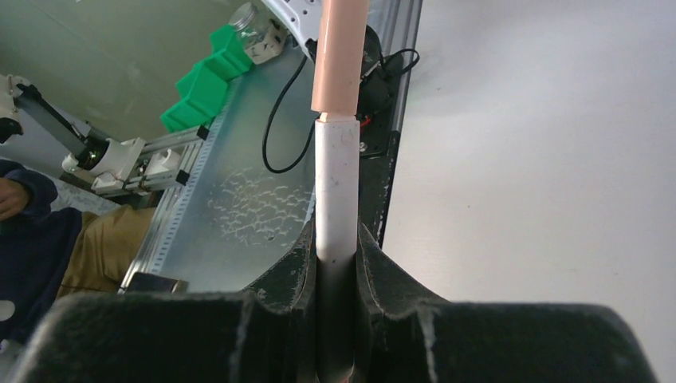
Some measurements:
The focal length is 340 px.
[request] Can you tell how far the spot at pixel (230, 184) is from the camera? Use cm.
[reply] Estimated at 66.6 centimetres.
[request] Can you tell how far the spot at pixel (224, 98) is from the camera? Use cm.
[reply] Estimated at 86.0 centimetres.
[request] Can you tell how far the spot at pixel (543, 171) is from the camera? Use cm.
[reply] Estimated at 36.7 centimetres.
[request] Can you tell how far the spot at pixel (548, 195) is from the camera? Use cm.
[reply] Estimated at 35.3 centimetres.
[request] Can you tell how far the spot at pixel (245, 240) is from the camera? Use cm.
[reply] Estimated at 56.7 centimetres.
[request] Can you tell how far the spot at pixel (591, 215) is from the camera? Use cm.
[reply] Estimated at 32.4 centimetres.
